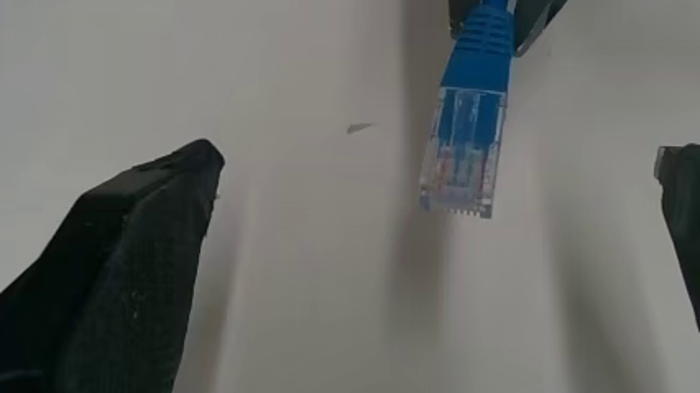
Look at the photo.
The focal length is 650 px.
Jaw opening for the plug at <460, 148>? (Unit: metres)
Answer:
Around 0.011 metres across.
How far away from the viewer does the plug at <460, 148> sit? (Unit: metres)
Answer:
0.108 metres, roughly.
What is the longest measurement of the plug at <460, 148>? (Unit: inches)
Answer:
Somewhere around 1.5 inches.
